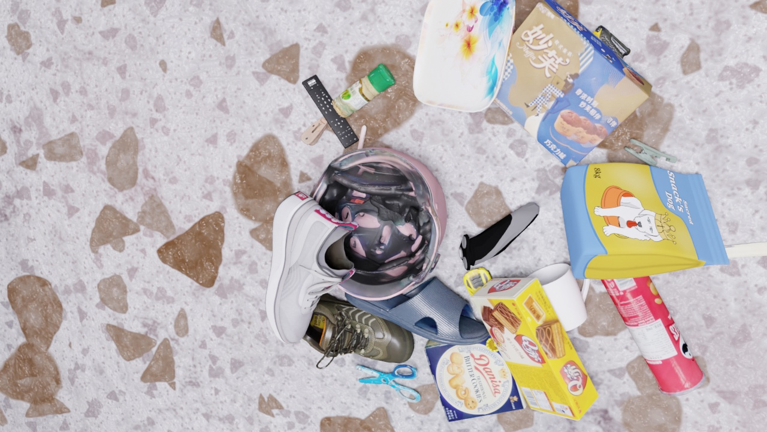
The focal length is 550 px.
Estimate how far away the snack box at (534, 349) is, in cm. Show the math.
Opposite edges: (495, 278), (578, 419)
True size across the line of sight ≈ 26.4 cm
Apparent size = sqrt((578 - 495)^2 + (419 - 278)^2) = 164 px
Distance = focal length * true size / apparent size = 550 * 26.4 / 164 = 88.5 cm
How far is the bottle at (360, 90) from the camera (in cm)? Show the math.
Opposite edges: (335, 111), (390, 71)
True size across the line of sight ≈ 11.6 cm
Apparent size = sqrt((390 - 335)^2 + (111 - 71)^2) = 68 px
Distance = focal length * true size / apparent size = 550 * 11.6 / 68 = 93.8 cm
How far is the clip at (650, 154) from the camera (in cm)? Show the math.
Opposite edges: (629, 141), (676, 162)
True size across the line of sight ≈ 7.9 cm
Apparent size = sqrt((676 - 629)^2 + (162 - 141)^2) = 51 px
Distance = focal length * true size / apparent size = 550 * 7.9 / 51 = 85.2 cm
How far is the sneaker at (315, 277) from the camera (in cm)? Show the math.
Opposite edges: (303, 192), (287, 343)
True size across the line of sight ≈ 23.9 cm
Apparent size = sqrt((303 - 287)^2 + (343 - 192)^2) = 152 px
Distance = focal length * true size / apparent size = 550 * 23.9 / 152 = 86.5 cm
